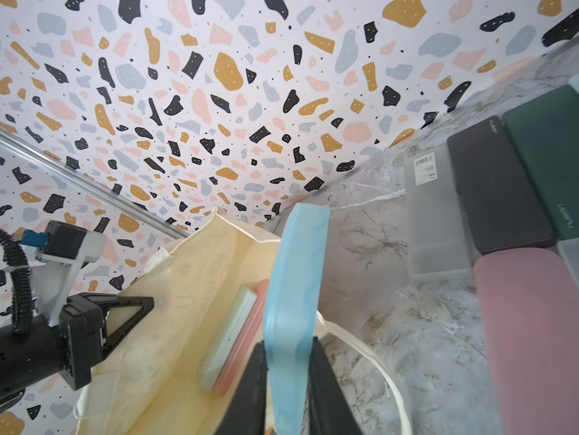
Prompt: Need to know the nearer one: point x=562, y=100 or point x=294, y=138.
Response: Point x=562, y=100.

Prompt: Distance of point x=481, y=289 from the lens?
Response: 27.6 cm.

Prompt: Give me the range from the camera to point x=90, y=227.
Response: 72.7 cm.

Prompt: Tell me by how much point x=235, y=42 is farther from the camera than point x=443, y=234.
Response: 12.0 cm.

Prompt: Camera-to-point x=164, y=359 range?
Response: 33.8 cm.

